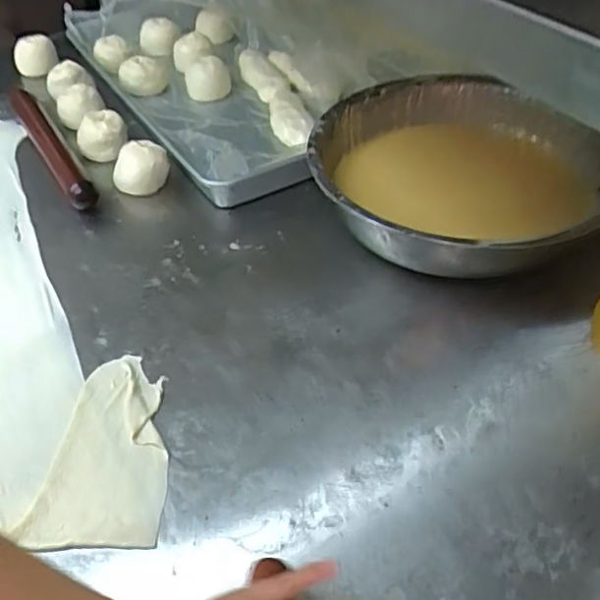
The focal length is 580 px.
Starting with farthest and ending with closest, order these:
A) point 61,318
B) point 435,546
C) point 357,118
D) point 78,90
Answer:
point 78,90, point 357,118, point 61,318, point 435,546

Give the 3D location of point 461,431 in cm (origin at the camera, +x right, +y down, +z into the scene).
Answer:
(13.4, 11.1, 49.3)

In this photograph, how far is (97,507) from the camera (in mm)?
447

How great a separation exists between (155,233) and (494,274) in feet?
1.259

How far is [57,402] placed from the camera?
0.523 m

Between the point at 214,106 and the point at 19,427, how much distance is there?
590mm

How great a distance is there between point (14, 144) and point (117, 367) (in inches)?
19.89

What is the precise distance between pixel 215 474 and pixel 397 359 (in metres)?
0.209

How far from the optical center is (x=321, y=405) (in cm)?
52.6

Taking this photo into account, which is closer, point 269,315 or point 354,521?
point 354,521

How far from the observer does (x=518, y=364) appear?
1.794 ft

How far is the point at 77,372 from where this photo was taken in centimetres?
54.7

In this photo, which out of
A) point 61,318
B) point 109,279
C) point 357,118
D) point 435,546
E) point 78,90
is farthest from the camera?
point 78,90

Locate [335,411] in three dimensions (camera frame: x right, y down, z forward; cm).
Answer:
(3.1, 10.1, 52.1)

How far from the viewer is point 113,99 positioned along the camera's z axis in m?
0.915

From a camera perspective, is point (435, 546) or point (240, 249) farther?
point (240, 249)

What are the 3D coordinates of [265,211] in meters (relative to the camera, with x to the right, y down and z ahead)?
(-0.043, -0.106, 0.727)

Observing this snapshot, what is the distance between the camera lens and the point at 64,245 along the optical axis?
69.3 centimetres

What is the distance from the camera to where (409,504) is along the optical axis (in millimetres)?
449

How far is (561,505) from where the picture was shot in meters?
0.452

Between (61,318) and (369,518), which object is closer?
(369,518)

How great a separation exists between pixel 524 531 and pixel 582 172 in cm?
41.5

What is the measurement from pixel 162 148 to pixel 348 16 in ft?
0.901
